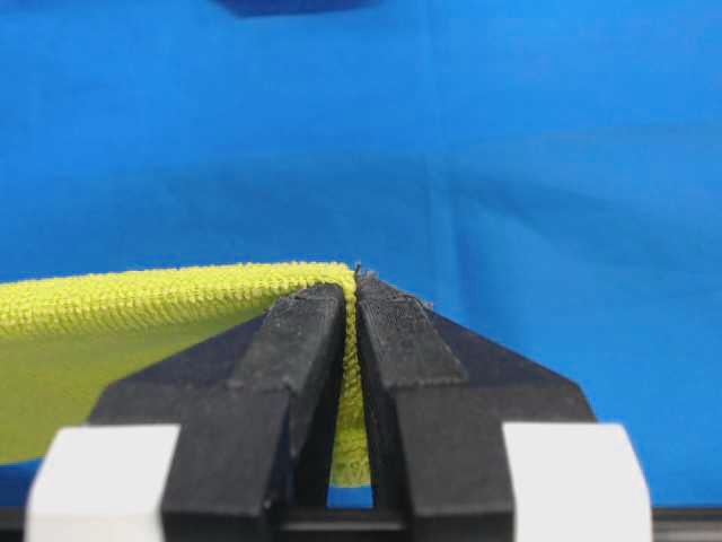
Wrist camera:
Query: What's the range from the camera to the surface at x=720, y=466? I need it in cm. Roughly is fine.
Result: 23cm
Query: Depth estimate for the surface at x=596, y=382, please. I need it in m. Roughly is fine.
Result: 0.24m
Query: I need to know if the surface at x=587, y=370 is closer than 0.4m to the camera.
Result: yes
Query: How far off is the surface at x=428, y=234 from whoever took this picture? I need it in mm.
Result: 261mm
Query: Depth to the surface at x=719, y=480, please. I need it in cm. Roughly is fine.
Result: 23cm
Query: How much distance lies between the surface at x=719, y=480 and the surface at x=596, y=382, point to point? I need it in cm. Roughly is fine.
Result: 5cm
